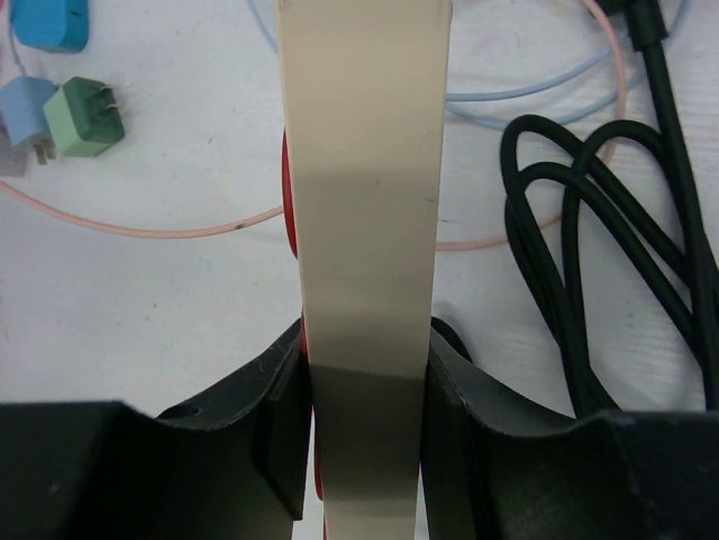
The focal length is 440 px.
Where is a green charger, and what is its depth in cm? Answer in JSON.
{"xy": [81, 113], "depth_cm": 29.5}
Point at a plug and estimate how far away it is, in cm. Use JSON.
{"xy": [24, 96], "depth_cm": 31.5}
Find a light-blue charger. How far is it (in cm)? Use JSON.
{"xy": [48, 25], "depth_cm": 30.6}
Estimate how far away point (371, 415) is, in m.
0.109
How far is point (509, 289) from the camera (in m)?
0.215
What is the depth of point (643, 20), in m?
0.158
